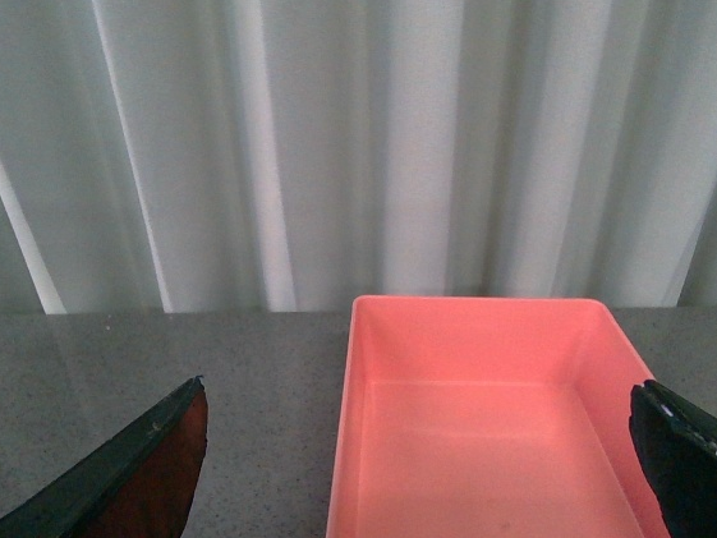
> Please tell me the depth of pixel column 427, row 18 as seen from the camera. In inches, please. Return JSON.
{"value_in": 19.7}
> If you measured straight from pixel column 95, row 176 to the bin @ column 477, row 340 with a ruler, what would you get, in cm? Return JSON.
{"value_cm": 48.5}
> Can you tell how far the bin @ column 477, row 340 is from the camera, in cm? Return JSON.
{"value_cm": 52.1}
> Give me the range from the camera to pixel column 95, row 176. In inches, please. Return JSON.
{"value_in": 24.2}
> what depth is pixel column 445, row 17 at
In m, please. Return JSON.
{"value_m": 0.499}
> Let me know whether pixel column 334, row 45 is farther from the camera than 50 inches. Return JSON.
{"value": false}
